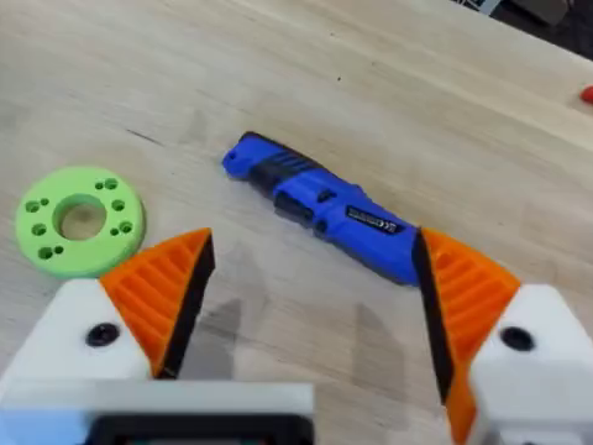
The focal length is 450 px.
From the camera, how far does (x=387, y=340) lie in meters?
0.38

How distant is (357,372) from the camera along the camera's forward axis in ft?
1.21

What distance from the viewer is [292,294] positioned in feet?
1.24

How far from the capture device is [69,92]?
400 mm

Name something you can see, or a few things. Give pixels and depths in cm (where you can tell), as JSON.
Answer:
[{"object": "fat blue cylindrical screwdriver", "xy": [323, 207], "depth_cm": 36.9}, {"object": "bright green ring-shaped disc", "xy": [80, 219]}]

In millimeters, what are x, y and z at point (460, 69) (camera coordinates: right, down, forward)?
(183, -171, 503)

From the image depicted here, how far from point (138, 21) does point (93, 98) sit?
0.10 m

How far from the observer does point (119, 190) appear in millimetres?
358

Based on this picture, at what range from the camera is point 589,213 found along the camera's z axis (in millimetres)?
470

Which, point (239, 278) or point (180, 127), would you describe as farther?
point (180, 127)

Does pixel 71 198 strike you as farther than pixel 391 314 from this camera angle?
No

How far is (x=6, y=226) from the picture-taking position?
1.151ft

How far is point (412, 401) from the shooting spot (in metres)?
0.37

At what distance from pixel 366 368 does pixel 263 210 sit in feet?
0.52

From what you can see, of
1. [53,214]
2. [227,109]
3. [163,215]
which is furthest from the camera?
[227,109]

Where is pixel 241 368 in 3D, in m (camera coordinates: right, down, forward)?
(-0.042, 0.113, 0.351)

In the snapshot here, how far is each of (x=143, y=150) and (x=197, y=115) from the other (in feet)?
0.19

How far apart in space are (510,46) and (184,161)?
1.336 feet
